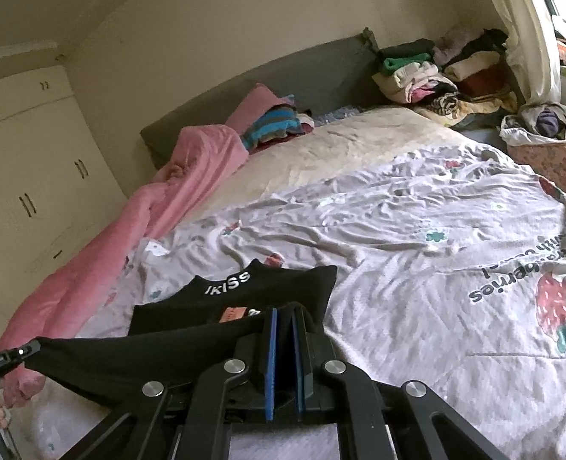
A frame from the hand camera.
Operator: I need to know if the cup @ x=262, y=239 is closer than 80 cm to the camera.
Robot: I can't spot any cup.
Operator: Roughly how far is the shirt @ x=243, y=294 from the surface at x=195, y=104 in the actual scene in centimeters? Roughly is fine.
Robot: 210 cm.
